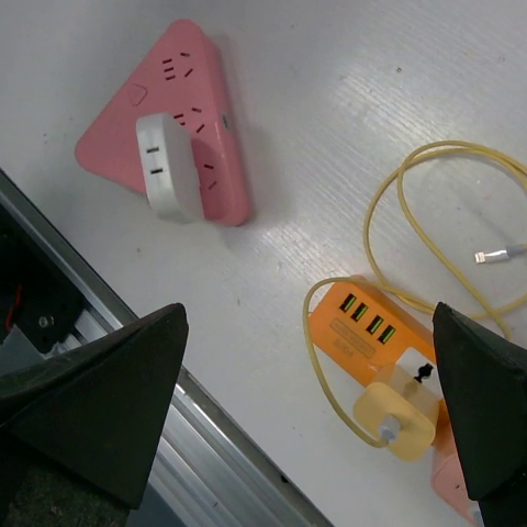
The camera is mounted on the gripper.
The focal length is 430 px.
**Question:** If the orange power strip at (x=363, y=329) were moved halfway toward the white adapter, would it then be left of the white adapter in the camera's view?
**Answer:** no

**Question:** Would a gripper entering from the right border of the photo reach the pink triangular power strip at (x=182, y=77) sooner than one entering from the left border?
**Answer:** no

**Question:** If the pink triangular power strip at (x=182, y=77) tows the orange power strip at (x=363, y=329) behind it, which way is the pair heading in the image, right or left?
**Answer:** left

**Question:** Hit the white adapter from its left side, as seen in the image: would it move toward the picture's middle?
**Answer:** yes

